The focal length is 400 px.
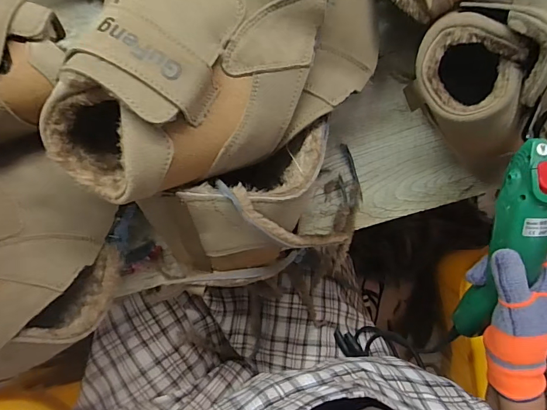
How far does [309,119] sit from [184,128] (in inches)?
3.79

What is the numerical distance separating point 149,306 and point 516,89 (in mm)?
404

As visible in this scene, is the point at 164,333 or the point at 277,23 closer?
the point at 277,23

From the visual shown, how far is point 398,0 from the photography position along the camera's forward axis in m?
0.305

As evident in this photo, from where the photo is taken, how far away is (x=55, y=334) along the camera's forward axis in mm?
333

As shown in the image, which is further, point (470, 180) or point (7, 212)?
point (470, 180)

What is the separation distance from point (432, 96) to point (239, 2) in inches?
6.14

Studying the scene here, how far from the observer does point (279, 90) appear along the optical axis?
11.80 inches

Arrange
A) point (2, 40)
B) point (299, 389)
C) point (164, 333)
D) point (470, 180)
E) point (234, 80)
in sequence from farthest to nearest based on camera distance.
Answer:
point (164, 333) > point (470, 180) > point (2, 40) > point (234, 80) > point (299, 389)

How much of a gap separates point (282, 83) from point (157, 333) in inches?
11.89

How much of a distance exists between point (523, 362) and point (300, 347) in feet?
0.779

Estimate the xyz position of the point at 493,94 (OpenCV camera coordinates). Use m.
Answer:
(0.168, -0.085, 0.291)

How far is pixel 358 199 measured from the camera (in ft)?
1.311

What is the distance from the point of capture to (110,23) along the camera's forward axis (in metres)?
0.267

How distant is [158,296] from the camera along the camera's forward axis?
43.9 centimetres

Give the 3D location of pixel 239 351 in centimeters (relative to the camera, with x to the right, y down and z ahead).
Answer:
(-4.1, 18.5, 50.2)

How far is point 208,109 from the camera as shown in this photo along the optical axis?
284mm

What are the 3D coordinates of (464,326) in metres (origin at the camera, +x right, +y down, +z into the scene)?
(0.201, 0.127, 0.393)

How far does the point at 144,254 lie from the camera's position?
0.417 metres

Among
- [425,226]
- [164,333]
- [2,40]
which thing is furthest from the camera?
[425,226]

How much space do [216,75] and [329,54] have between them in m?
0.091

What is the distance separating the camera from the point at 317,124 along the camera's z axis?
1.057ft

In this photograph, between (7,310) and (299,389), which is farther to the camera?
(7,310)
